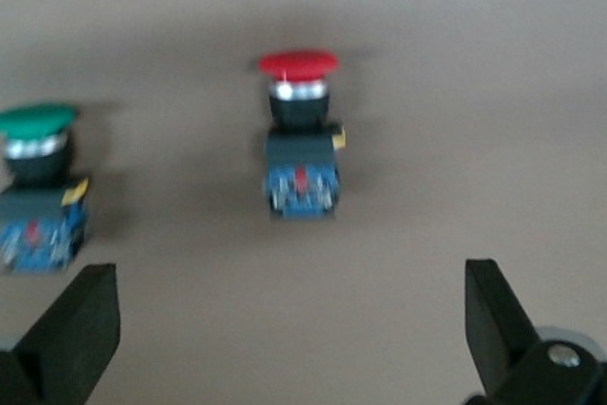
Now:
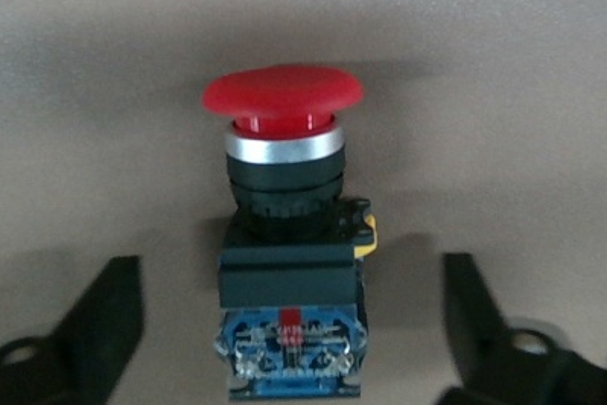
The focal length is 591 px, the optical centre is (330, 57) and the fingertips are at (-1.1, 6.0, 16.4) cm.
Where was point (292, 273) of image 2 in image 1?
[302, 152]
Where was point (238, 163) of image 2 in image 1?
[274, 100]
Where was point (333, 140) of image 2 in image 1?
[324, 89]
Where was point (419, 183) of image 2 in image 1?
[369, 112]
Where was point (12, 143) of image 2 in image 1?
[149, 90]
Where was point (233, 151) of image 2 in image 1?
[272, 94]
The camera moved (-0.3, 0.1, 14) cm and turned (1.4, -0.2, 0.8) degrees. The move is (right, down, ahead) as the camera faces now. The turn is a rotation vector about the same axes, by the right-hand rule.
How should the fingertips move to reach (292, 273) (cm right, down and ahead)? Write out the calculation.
Same point in image 1: (302, 152)
Lens distortion: small
Corrected for the turn = (302, 152) rotated by (-1.4, 0.2, -0.8) degrees = (305, 167)
Shift in y = 167 - 273 = -106 px
Pixels from centre = 167 - 57 = 110 px
Depth = (focal length * move down - pixels from centre * move ahead) / shift = (591 * 0.1 - 110 * 14) / (-106) = (59.1 - 1540) / (-106) = -1480.9 / (-106) = 14.0 cm
Right of the camera = (x - centre x) * depth / focal length = (292 - 330) * 14.0 / 591 = -0.9 cm
Down from the camera = (y - centre y) * depth / focal length = (273 - 57) * 14.0 / 591 = 5.1 cm
Offset = (right, down, depth) - fingertips = (-0.9, 5.1, 14.0) - (-1.1, 6.0, 16.4) = (0.2, -0.9, -2.4) cm
Is that point where the fingertips would close? maybe
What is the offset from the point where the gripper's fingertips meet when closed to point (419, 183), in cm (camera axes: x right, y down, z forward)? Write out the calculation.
Same point in image 1: (369, 112)
Lens distortion: small
Corrected for the turn = (369, 112) rotated by (-1.4, 0.2, -0.8) degrees = (372, 126)
Shift in y = 126 - 183 = -57 px
Pixels from centre = 126 - 57 = 69 px
Depth = (focal length * move down - pixels from centre * move ahead) / shift = (591 * 0.1 - 69 * 14) / (-57) = (59.1 - 966) / (-57) = -906.9 / (-57) = 15.9 cm
Right of the camera = (x - centre x) * depth / focal length = (419 - 330) * 15.9 / 591 = 2.4 cm
Down from the camera = (y - centre y) * depth / focal length = (183 - 57) * 15.9 / 591 = 3.4 cm
Offset = (right, down, depth) - fingertips = (2.4, 3.4, 15.9) - (-1.1, 6.0, 16.4) = (3.5, -2.6, -0.5) cm
Is that point where the fingertips would close? no
